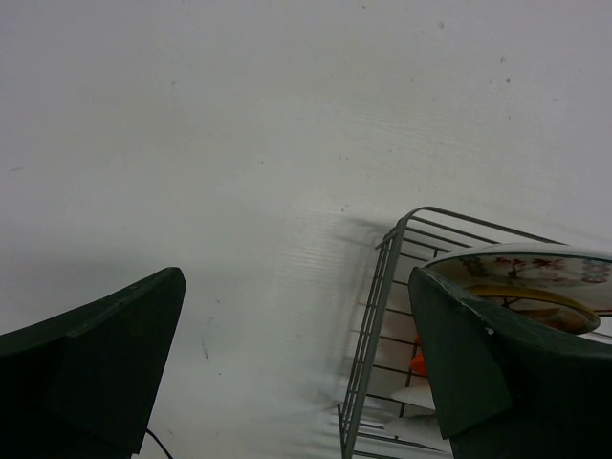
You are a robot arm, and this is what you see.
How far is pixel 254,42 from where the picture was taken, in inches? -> 15.9
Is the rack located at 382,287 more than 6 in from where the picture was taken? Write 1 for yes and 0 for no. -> 1
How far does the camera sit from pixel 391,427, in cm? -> 39.6
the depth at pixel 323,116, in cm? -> 41.2
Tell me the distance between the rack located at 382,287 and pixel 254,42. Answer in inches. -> 11.7
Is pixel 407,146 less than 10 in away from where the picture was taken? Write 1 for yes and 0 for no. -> 0
